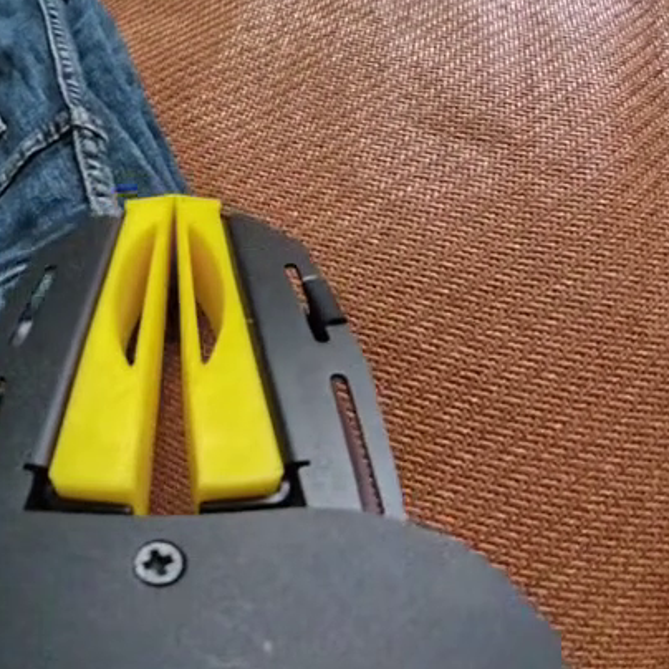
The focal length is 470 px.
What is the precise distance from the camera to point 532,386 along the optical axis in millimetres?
258

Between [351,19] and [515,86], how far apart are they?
6.09 inches

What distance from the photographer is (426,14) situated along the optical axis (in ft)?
1.123

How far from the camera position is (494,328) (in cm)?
26.9

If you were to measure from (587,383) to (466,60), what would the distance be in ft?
0.807

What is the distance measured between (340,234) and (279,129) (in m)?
0.102

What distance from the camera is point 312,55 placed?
341 mm

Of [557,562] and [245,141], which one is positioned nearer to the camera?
[557,562]

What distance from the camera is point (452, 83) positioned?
318 millimetres

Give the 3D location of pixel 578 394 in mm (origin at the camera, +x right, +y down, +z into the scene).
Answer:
(137, 39, 254)

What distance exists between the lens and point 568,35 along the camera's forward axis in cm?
31.8

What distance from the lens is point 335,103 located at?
32.4 centimetres

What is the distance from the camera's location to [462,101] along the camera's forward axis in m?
0.312

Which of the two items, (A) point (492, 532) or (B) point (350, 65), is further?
(B) point (350, 65)

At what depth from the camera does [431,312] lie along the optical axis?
274 millimetres

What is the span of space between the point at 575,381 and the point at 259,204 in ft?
0.738

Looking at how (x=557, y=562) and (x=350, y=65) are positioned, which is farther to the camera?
(x=350, y=65)

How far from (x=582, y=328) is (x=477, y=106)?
168 mm

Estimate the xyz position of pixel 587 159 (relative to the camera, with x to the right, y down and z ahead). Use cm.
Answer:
(17.9, -10.4, 28.9)

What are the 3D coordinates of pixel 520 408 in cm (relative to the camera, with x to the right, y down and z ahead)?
(10.2, 4.3, 25.6)

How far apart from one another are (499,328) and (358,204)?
0.381ft
